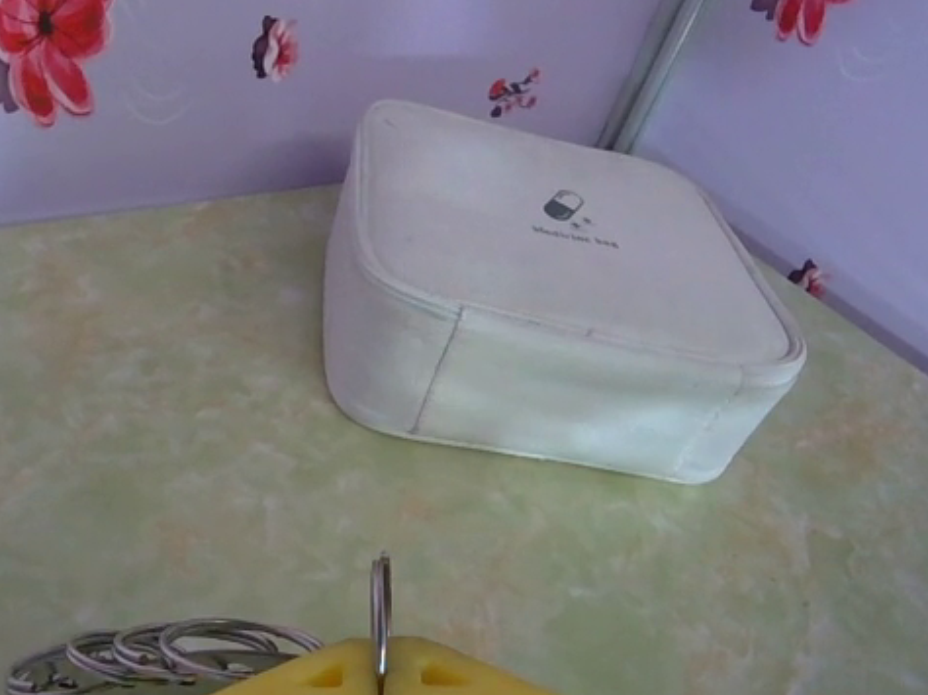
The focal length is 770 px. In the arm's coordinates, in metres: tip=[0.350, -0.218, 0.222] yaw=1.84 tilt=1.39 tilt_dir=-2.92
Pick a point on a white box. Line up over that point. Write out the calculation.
White box: at (539, 298)
Going straight down, the gripper lands: below the picture
Error right in the picture ≈ 0.105 m
Error up in the picture ≈ 0.272 m
Picture right, in the arm's axes = (cos(yaw), sin(yaw)) = (cos(1.84), sin(1.84)) = (-0.266, 0.964)
Picture up, in the arm's axes = (-sin(yaw), cos(yaw)) = (-0.964, -0.266)
Move = error right × picture right + error up × picture up = 0.105 × (-0.266, 0.964) + 0.272 × (-0.964, -0.266) = (-0.290, 0.029) m
Goal = tip + move = (0.350, -0.218) + (-0.290, 0.029) = (0.060, -0.189) m
Length of the move = √((-0.290)² + 0.029²) = 0.291 m
Lined up before moving (within 0.02 m)? 0.291 ≥ 0.02, so no
